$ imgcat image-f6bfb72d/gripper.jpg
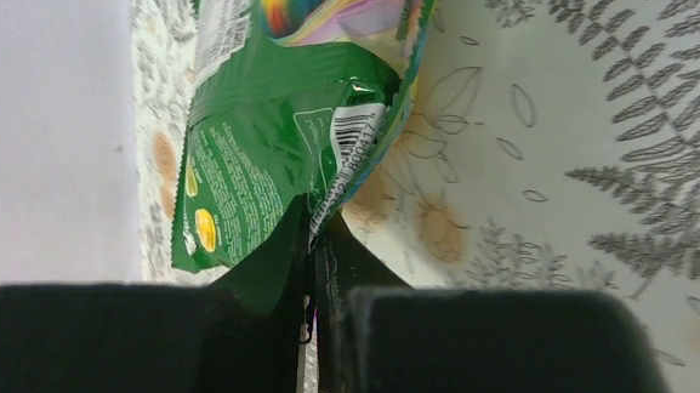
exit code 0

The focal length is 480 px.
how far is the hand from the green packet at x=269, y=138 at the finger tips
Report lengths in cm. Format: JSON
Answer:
{"value_cm": 2.6}
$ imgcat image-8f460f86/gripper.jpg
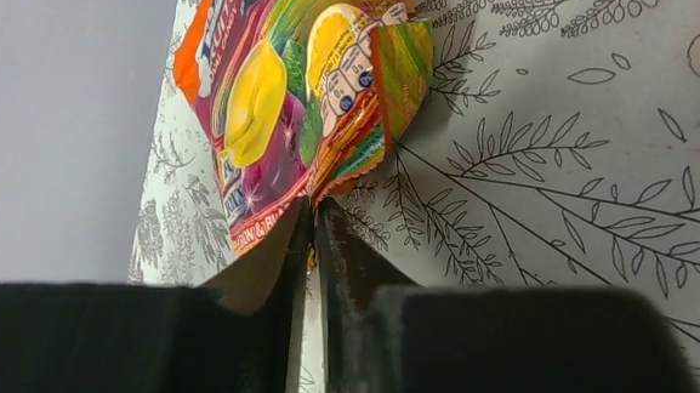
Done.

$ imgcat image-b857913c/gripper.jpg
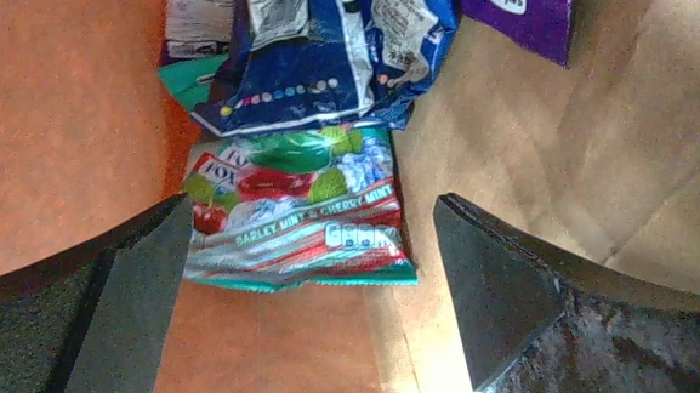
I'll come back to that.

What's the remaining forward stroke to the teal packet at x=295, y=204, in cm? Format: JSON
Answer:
{"value_cm": 6.4}
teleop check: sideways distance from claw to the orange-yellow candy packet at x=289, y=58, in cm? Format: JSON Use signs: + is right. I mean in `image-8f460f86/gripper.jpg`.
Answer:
{"right_cm": -0.8}
